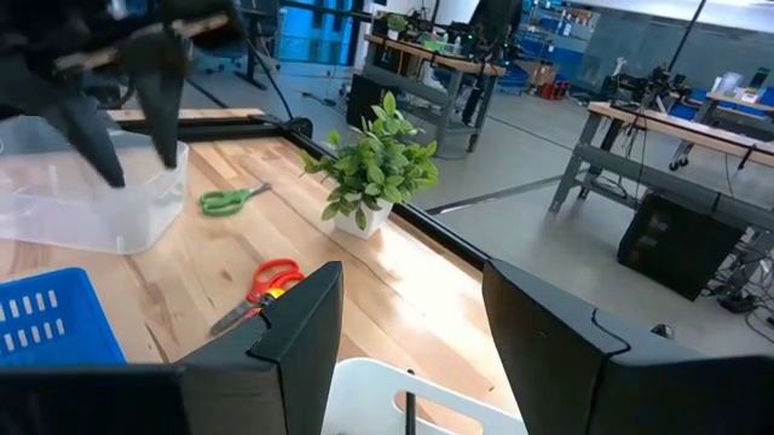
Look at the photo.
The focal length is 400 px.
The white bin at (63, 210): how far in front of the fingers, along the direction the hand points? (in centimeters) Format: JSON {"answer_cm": 25.5}
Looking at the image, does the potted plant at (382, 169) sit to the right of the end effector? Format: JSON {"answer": false}
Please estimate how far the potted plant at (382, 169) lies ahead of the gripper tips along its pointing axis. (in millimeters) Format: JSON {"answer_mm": 352}
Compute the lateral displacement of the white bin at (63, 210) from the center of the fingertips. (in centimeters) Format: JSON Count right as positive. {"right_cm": -32.0}
